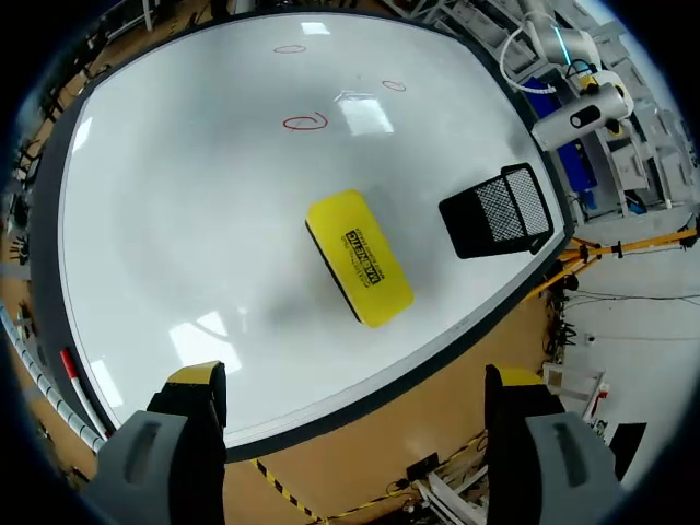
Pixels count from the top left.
Q1. Do you think the eraser located at column 357, row 257 or the surface at column 393, row 349 is closer to the camera?
A1. The eraser located at column 357, row 257.

Q2. Find out if the surface at column 261, row 292 is farther than 0.3m from the camera
A2. No.

Q3. Which of the surface at column 298, row 238 and the surface at column 398, row 171 is the camera farther from?
A3. The surface at column 398, row 171.

Q4. the surface at column 230, row 442 further than 0.3m from cam
A4. No.

Q5. Depth of the surface at column 272, row 193 from the viewer in meters?
A5. 0.187m.

Q6. From this vantage point, how far off is the surface at column 518, row 196 in meters?
A6. 0.195m.

Q7. Report the point-to-point distance between the eraser located at column 357, row 257 and the surface at column 393, row 349. (in meters)
A7. 0.100m.

